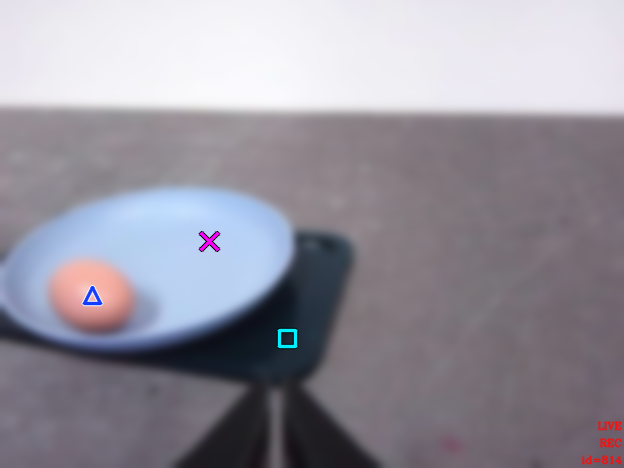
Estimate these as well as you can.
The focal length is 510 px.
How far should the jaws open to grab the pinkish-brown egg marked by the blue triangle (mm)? 53 millimetres
